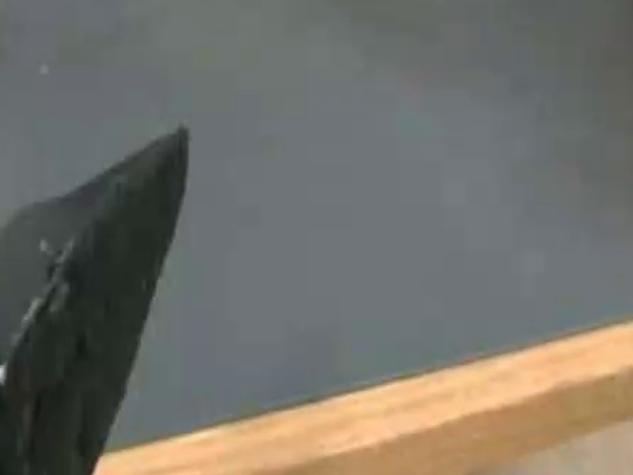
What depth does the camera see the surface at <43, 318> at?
roughly 3.4 inches
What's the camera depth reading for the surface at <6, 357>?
roughly 3.2 inches
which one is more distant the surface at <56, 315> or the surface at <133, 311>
the surface at <133, 311>
